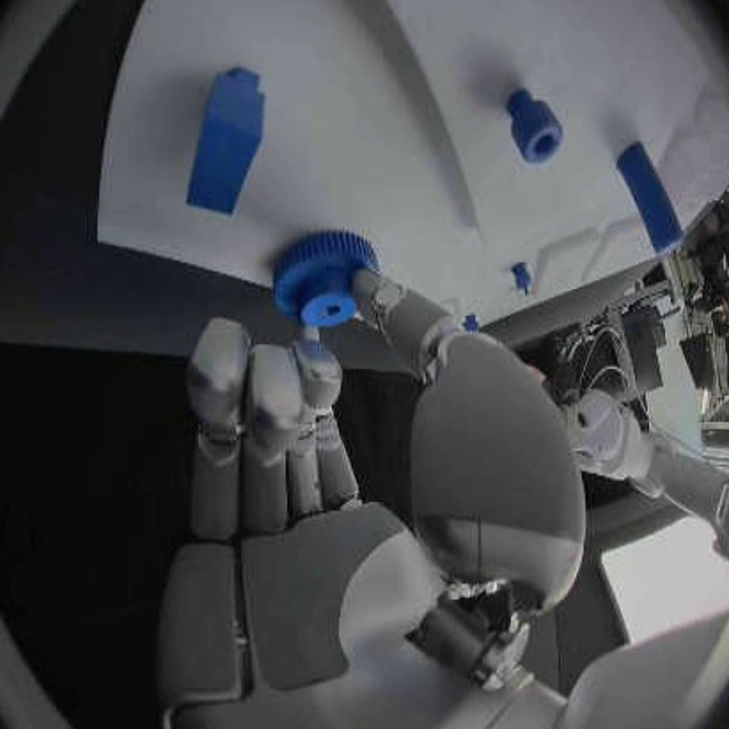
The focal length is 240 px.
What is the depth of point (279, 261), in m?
0.114
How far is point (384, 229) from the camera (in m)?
0.112
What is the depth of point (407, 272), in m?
0.154
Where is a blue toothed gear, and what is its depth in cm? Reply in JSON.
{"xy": [314, 279], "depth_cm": 11.7}
